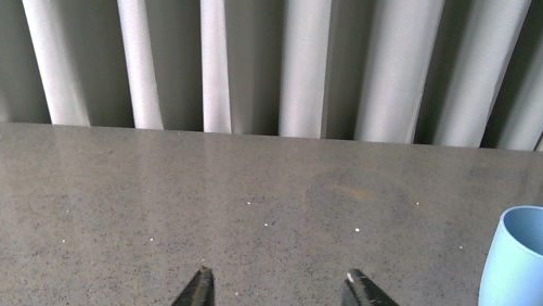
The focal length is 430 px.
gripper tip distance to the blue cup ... 329mm
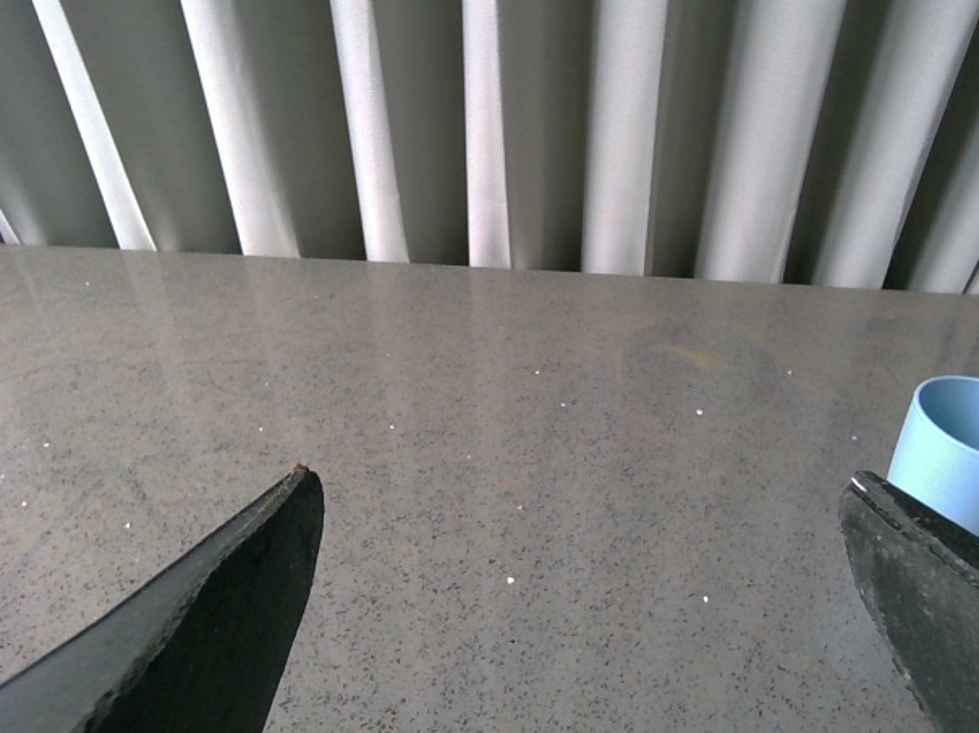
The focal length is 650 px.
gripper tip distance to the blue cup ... 316mm
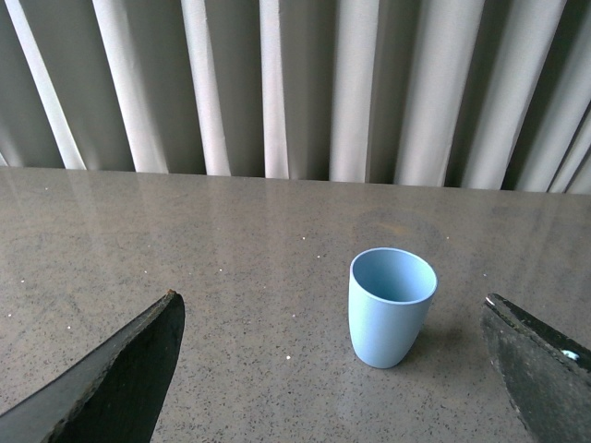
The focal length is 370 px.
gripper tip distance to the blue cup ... 294mm
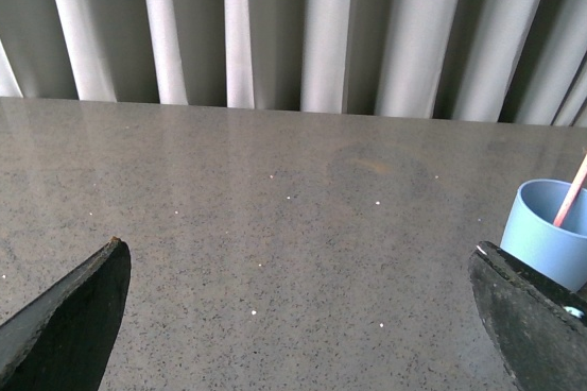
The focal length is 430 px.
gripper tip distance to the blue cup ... 331mm
